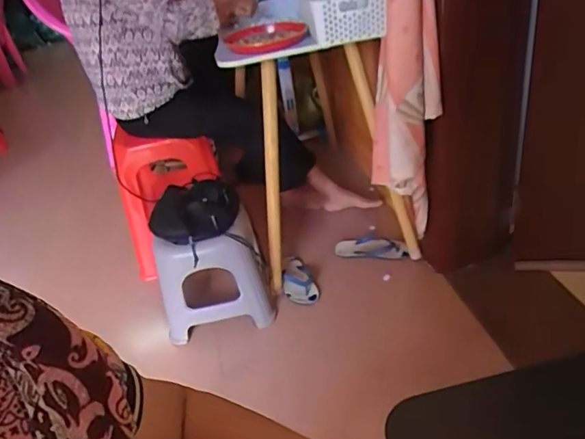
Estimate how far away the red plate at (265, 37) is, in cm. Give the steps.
Endpoints: (224, 44), (308, 30)
True size ≈ 23.0 cm
Size in the image = sqrt((308 - 224)^2 + (44 - 30)^2) = 85 px
Focal length ≈ 520 px
Distance = focal length * true size / size in the image = 520 * 23.0 / 85 = 140.7 cm
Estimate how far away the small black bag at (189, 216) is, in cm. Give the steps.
Endpoints: (149, 220), (240, 204)
True size ≈ 25.6 cm
Size in the image = sqrt((240 - 149)^2 + (220 - 204)^2) = 92 px
Distance = focal length * true size / size in the image = 520 * 25.6 / 92 = 144.7 cm
